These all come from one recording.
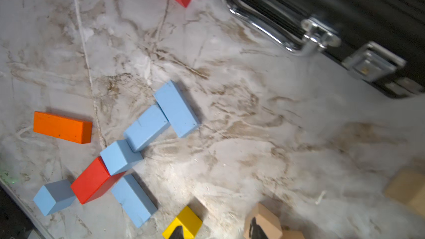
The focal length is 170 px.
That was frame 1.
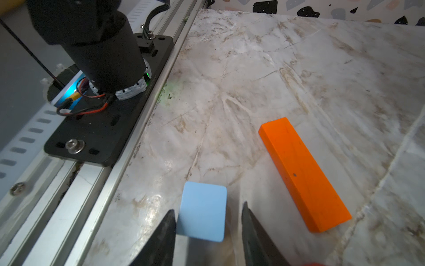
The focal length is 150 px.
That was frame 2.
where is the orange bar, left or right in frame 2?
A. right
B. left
A
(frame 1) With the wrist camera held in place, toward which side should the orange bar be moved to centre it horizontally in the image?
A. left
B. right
B
